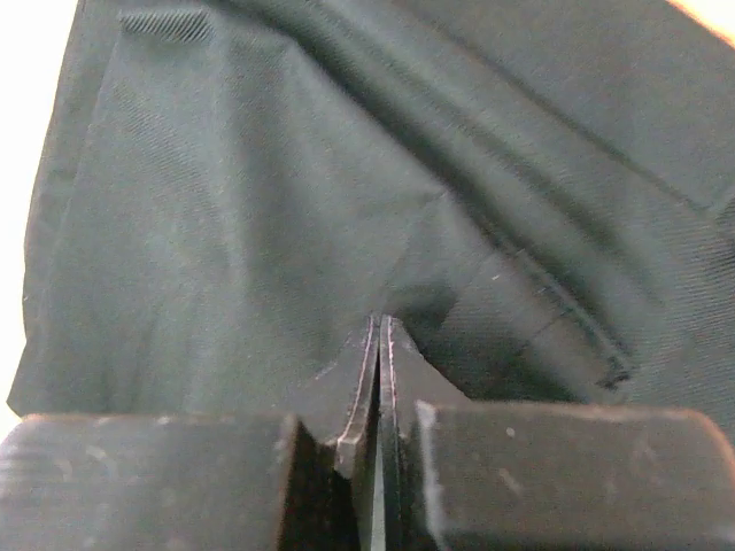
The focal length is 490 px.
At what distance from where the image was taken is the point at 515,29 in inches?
5.17

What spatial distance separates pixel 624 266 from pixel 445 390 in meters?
0.068

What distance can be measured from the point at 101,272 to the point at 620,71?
0.199 meters

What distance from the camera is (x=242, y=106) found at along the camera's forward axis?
0.531ft

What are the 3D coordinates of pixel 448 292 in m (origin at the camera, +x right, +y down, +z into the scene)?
(0.023, 0.005, 0.141)

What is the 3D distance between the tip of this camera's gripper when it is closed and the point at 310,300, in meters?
0.024

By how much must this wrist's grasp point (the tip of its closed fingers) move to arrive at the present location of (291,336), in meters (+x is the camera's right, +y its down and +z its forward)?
(-0.023, 0.003, 0.017)

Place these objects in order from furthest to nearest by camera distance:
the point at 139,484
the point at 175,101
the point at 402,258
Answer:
the point at 175,101 > the point at 402,258 > the point at 139,484

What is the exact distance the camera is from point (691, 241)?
0.118 meters

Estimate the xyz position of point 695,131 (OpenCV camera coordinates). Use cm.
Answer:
(8.1, -3.6, 11.8)

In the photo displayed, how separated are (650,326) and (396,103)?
9.4cm

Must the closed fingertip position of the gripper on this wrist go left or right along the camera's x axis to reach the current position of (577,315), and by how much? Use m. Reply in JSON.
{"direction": "right", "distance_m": 0.059}

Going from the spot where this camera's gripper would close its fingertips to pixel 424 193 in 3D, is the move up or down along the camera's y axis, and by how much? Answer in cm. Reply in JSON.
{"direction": "up", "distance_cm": 4.1}

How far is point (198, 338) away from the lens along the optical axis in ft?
0.607

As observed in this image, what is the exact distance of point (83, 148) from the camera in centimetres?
20.2

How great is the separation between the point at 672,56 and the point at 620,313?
0.066 metres

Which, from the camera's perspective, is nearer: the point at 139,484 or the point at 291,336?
the point at 139,484

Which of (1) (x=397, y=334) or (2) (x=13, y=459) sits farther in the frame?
(1) (x=397, y=334)

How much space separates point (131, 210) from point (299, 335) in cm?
8.7

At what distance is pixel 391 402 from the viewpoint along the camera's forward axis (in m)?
0.088

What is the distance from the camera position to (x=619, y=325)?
128 millimetres

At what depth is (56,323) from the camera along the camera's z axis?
215mm

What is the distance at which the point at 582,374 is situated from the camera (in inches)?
5.07

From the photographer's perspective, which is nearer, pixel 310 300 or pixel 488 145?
pixel 488 145

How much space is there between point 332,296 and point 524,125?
0.077 m

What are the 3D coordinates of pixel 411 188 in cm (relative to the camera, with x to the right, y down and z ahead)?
(1.3, -2.6, 14.5)

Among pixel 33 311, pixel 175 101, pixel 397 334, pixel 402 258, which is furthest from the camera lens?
pixel 33 311
